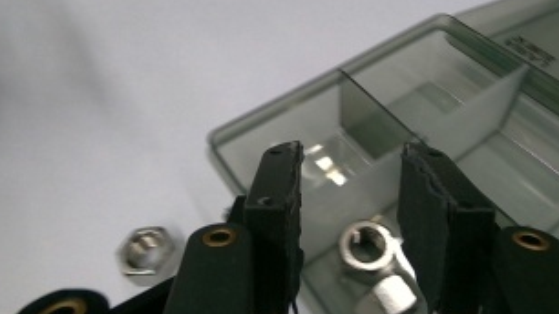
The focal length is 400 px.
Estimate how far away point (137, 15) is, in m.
0.282
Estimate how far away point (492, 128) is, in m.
0.185
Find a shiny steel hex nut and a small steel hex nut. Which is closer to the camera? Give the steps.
Shiny steel hex nut: pixel (386, 303), depth ≈ 13.5 cm
Small steel hex nut: pixel (147, 249), depth ≈ 16.4 cm
Depths: 13.5 < 16.4
Answer: shiny steel hex nut
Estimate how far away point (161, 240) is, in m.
0.165
